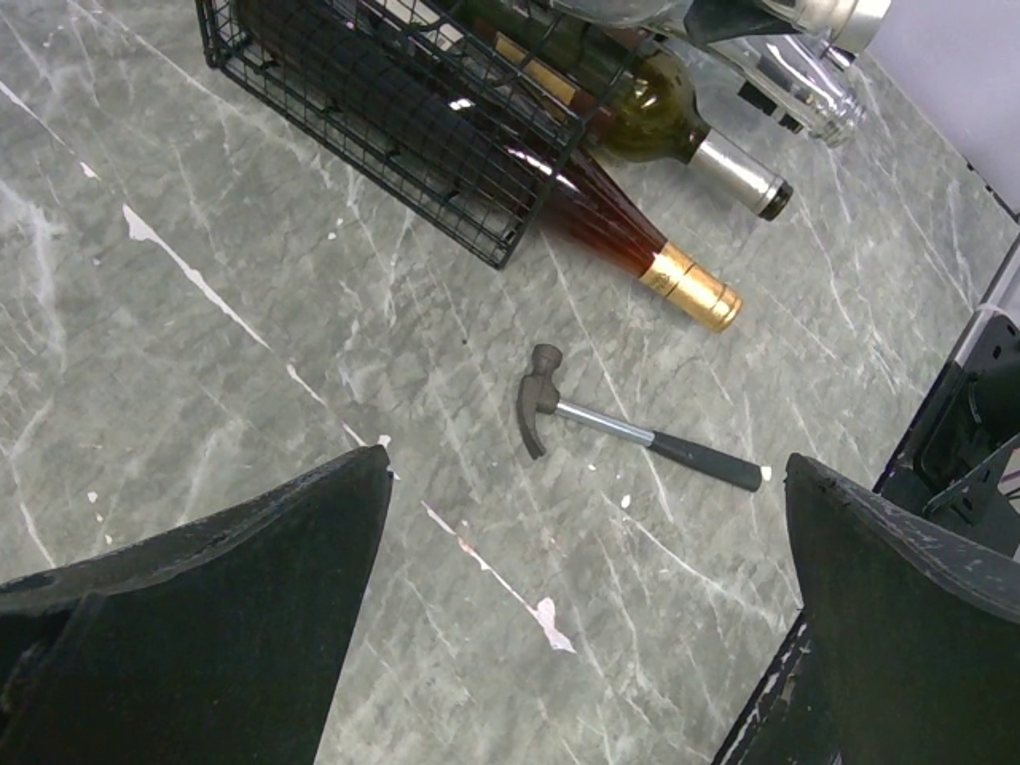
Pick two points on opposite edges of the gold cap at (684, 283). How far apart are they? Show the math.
Real span ≈ 5.9 cm
Opposite edges: (655, 262), (733, 317)
Span in pixels = sqrt((733 - 655)^2 + (317 - 262)^2) = 95 px
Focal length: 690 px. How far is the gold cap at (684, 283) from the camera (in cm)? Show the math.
Depth = focal length * real span / span in pixels = 690 * 5.9 / 95 = 42.9 cm
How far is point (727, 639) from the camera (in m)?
0.412
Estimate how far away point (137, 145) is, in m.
0.359
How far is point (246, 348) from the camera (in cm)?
35.0
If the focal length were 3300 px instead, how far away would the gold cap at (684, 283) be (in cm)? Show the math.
Depth = focal length * real span / span in pixels = 3300 * 5.9 / 95 = 204.9 cm
